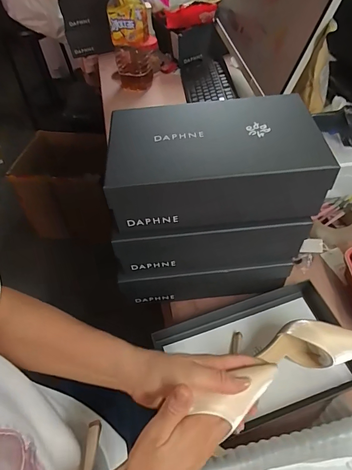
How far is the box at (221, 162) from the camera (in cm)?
50.1
